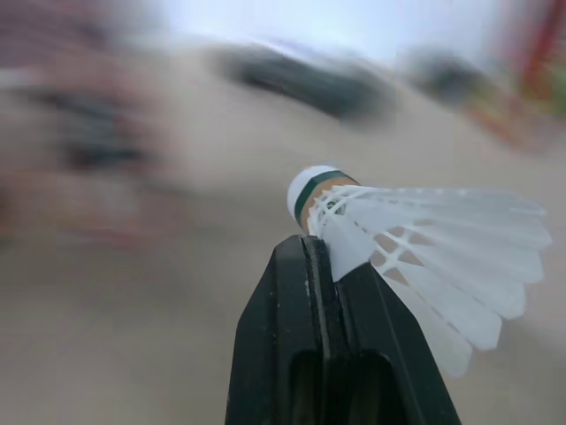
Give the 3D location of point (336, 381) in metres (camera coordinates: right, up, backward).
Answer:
(0.009, -0.028, -0.059)

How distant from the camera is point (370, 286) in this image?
67mm

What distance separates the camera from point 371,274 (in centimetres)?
7.0

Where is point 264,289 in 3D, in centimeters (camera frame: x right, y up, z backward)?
(-0.4, -1.5, -7.0)

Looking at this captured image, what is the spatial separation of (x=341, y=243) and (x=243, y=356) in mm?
34

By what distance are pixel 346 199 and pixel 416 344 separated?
0.05 m

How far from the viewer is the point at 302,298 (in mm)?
64

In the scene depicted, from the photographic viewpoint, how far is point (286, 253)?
0.246 ft

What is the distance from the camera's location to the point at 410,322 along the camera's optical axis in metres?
0.06

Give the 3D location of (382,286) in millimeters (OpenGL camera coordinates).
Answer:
(19, -14, -69)

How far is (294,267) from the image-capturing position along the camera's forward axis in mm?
70

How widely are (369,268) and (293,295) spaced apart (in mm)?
17

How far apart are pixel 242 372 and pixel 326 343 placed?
0.01 m

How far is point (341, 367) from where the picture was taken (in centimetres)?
5.8

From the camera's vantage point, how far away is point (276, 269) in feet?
0.23

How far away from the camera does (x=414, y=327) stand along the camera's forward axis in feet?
0.21
